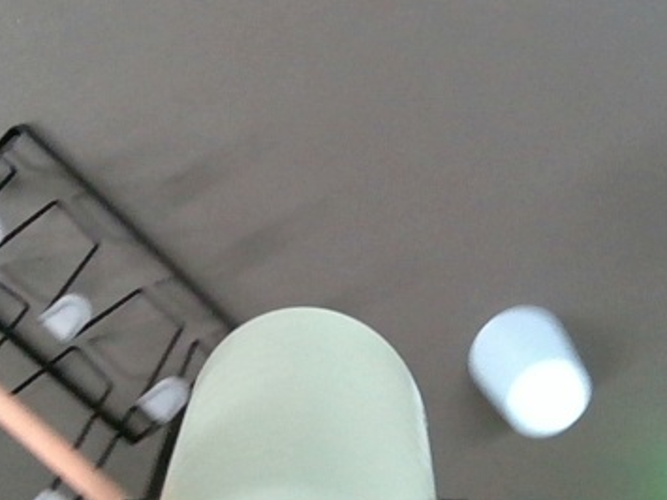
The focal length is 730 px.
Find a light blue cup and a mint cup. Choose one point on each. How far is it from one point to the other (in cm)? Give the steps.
Light blue cup: at (530, 371), depth ≈ 50.1 cm
Mint cup: at (286, 455), depth ≈ 13.9 cm
Gap in the image plane ≈ 15.0 cm
Depth gap = 50.1 - 13.9 = 36.2 cm
Straight-line distance = √(gap in the image plane² + depth gap²) = √(15.0² + 36.2²) = 39.2 cm
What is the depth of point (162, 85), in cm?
50.8
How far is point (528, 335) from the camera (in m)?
0.541
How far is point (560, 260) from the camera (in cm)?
56.8
